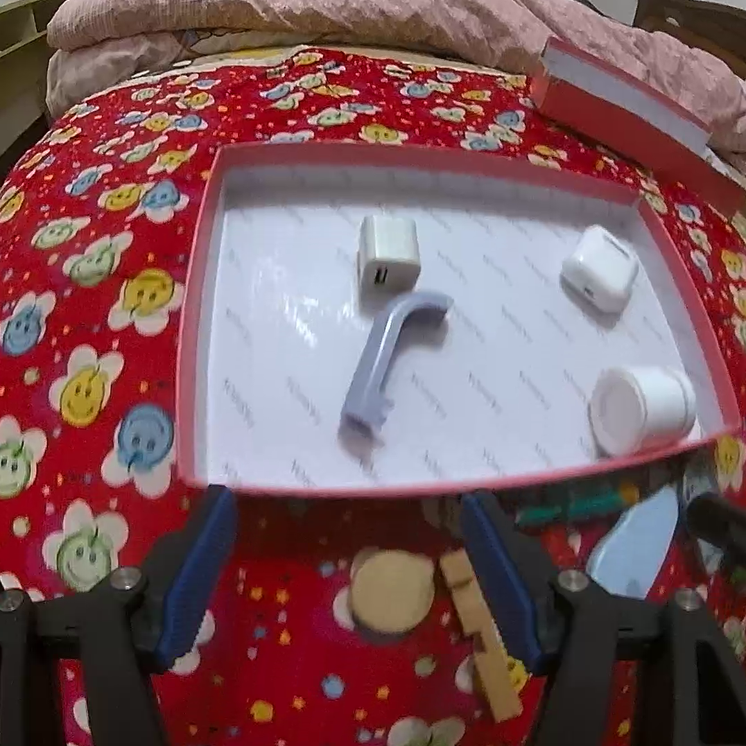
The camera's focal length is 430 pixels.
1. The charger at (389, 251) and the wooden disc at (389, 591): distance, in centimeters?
13.7 cm
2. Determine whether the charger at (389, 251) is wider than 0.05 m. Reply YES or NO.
NO
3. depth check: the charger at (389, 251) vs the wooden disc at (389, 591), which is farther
the charger
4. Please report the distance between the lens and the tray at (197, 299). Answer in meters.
0.164 m
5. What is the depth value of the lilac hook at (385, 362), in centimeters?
16.4 cm
